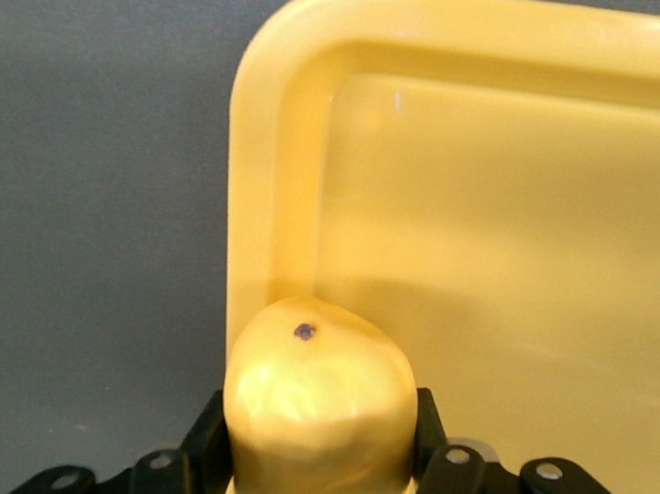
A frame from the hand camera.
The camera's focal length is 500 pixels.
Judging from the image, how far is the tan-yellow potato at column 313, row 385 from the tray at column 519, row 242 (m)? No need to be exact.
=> 0.09 m.
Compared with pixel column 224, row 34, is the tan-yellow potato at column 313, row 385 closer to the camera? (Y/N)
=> Y.
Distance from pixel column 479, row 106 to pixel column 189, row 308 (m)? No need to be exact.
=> 0.13 m.
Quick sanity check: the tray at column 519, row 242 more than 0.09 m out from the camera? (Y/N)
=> Y.
